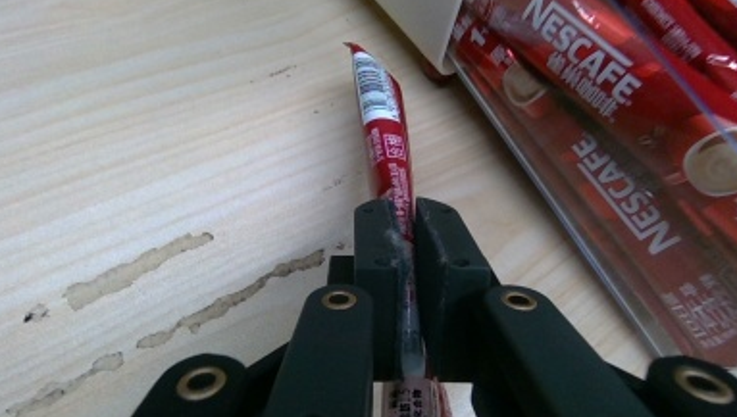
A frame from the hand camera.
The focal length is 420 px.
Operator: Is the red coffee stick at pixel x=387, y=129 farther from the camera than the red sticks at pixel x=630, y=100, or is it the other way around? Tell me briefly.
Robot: The red coffee stick.
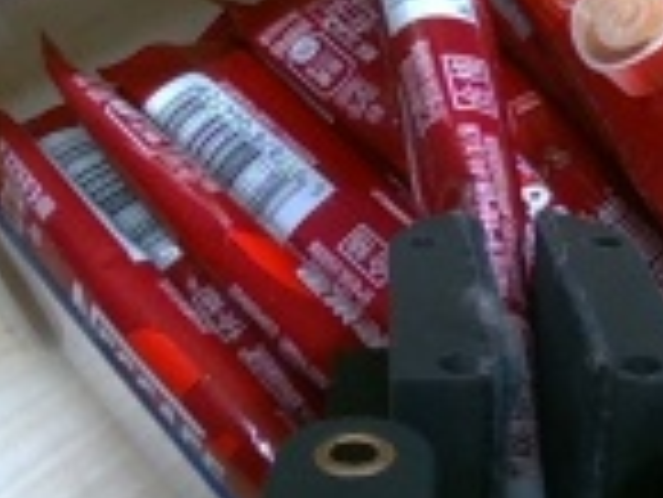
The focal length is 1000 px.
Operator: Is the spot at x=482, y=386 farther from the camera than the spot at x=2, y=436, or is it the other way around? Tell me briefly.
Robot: The spot at x=2, y=436.
